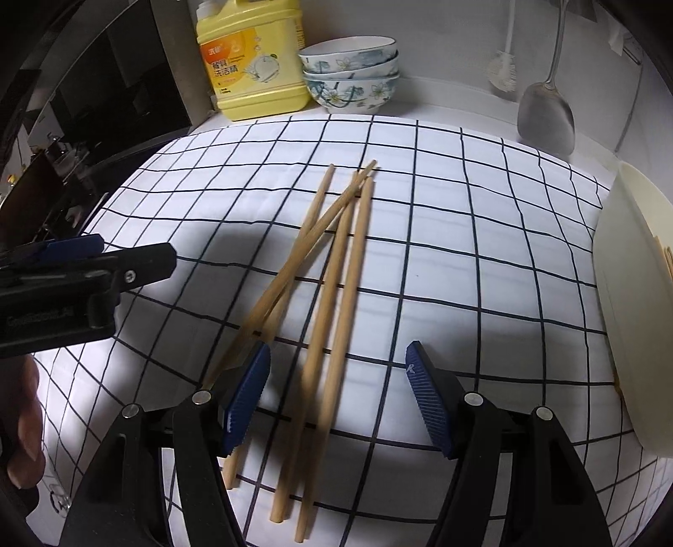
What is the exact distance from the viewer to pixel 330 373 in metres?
0.12

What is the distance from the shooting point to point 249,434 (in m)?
0.11

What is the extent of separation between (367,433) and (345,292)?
7.4 centimetres

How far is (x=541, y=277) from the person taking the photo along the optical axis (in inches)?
5.39

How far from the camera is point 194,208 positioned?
19.9 centimetres

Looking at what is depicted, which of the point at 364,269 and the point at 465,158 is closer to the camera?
the point at 364,269

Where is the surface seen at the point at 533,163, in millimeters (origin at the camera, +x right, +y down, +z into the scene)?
(204, -129, 190)

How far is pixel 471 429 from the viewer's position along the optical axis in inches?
2.36

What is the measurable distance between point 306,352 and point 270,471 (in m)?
0.06

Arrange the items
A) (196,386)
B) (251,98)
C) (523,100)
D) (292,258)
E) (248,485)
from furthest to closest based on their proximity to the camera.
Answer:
(251,98) → (523,100) → (292,258) → (196,386) → (248,485)

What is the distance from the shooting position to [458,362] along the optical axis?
118mm

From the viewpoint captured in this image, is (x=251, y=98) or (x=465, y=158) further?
(x=251, y=98)

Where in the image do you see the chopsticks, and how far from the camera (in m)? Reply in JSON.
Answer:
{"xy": [337, 269], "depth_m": 0.150}

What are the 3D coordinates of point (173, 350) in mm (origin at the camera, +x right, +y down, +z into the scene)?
(-99, 39, 131)

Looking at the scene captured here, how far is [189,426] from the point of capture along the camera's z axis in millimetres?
58

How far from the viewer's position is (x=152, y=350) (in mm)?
131

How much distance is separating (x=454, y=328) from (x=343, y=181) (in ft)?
0.46

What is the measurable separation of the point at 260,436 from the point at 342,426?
0.132ft
